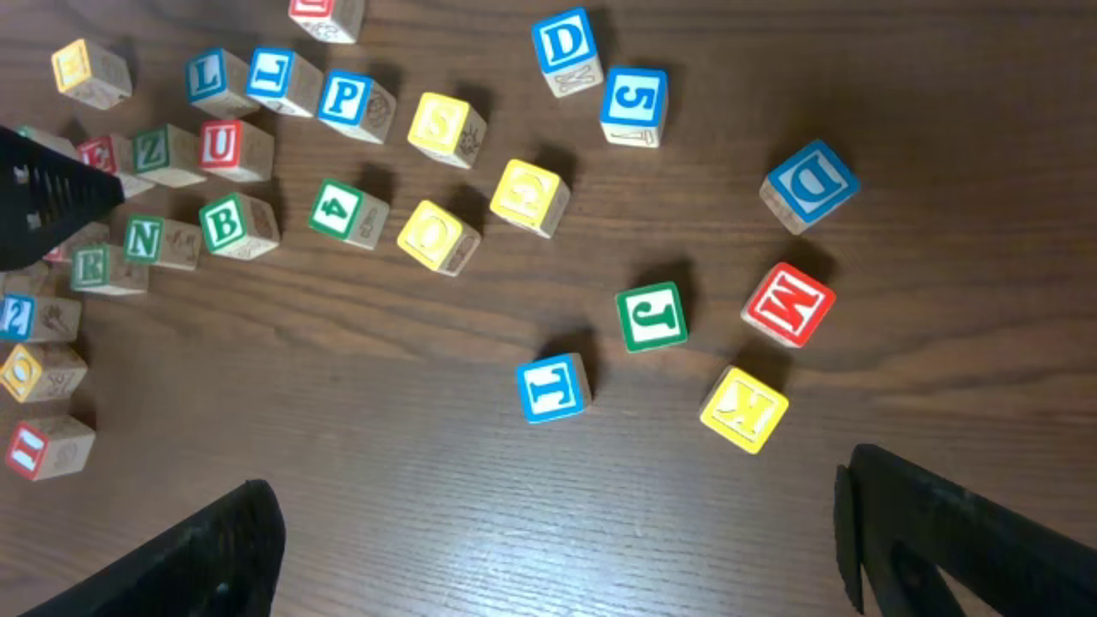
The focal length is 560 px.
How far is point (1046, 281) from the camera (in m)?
0.259
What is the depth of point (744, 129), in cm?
29.7
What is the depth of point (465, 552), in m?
0.317
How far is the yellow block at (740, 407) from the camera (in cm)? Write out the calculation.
Physical size ~ 3.1 cm
Edge pixels: (715, 391), (774, 429)
Size in the image = sqrt((774 - 715)**2 + (429 - 391)**2) = 70 px
Distance from the camera = focal length * physical size / size in the image = 560 * 3.1 / 70 = 24.8 cm
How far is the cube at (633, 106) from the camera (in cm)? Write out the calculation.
Physical size ~ 3.1 cm
Edge pixels: (604, 103), (665, 111)
Size in the image = sqrt((665 - 604)**2 + (111 - 103)**2) = 62 px
Distance from the camera = focal length * physical size / size in the image = 560 * 3.1 / 62 = 28.0 cm
